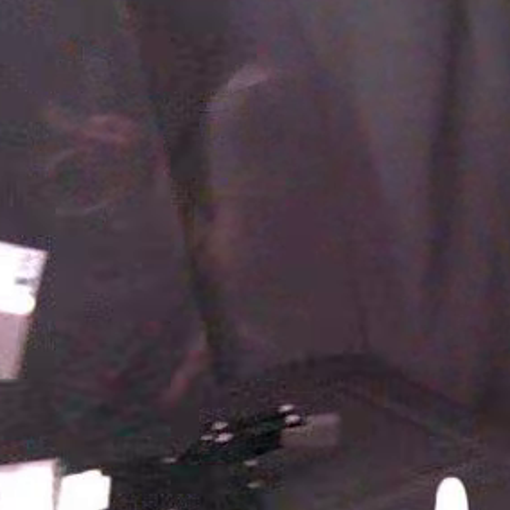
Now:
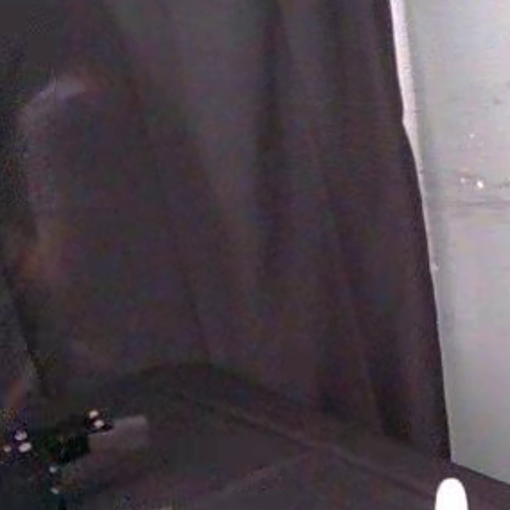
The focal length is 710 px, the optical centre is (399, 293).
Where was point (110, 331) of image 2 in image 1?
[279, 318]
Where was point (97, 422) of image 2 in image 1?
[290, 417]
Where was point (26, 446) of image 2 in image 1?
[224, 436]
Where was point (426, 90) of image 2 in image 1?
out of view
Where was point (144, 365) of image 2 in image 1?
[308, 354]
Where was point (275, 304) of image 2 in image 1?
[439, 301]
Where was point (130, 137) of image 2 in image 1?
[309, 128]
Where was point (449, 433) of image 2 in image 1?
out of view
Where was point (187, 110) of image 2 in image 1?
[365, 102]
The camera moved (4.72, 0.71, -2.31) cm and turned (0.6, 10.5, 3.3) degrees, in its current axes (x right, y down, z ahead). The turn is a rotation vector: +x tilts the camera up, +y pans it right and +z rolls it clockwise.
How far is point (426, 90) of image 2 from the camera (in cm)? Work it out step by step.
Same point in image 1: out of view, so can't triangulate
Depth by eye: about 89.7 cm
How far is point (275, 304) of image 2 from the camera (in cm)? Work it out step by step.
Same point in image 1: (439, 301)
Lens distortion: small
Without the rotation = (439, 301) rotated by (-0.6, -10.5, -3.3) degrees = (309, 310)
Shift in x = 309 - 275 = 34 px
Pixels from centre = 309 - 399 = -90 px
Depth = (focal length * move right - pixels from centre * move ahead) / shift = (710 * 4.72 - (-90) * (-2.31)) / 34 = (3351.2 - 207.9) / 34 = 3143.3 / 34 = 92.5 cm
